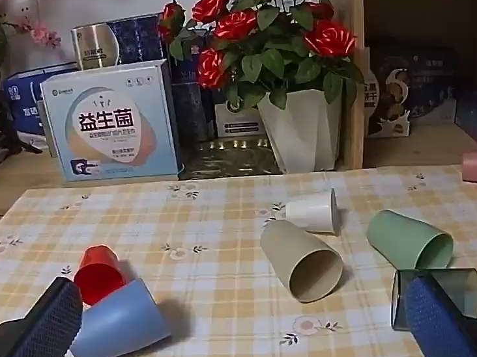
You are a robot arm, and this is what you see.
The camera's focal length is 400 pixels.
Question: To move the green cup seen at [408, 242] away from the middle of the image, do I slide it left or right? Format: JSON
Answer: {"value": "right"}

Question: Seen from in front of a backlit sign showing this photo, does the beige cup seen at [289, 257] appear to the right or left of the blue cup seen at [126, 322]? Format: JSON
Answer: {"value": "right"}

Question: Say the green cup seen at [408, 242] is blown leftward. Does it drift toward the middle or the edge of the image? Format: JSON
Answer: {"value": "the middle"}

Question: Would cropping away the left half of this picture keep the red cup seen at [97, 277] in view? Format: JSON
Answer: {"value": "no"}

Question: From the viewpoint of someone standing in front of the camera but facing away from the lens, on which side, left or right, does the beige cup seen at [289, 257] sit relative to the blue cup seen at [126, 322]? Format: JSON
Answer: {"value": "right"}

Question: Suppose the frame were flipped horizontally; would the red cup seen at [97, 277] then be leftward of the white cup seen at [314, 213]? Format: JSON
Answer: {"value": "no"}

